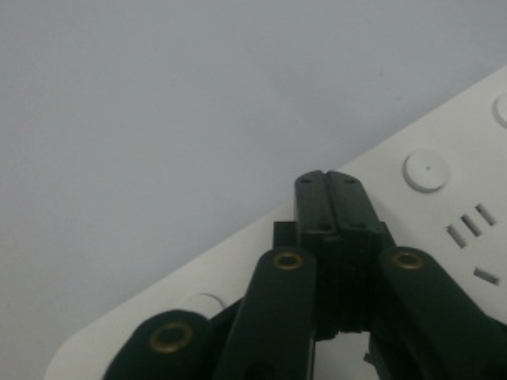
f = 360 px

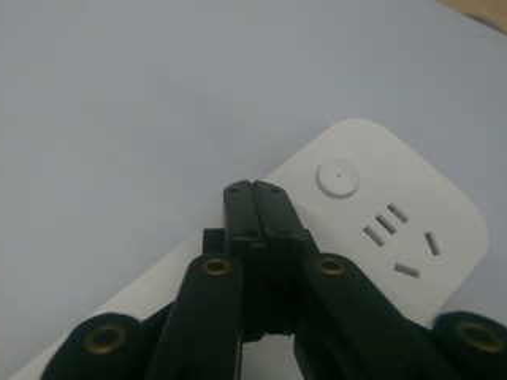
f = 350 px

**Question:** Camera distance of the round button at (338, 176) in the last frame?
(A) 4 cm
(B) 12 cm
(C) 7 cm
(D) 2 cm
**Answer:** B

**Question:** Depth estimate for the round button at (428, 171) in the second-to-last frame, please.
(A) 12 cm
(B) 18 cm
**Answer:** A

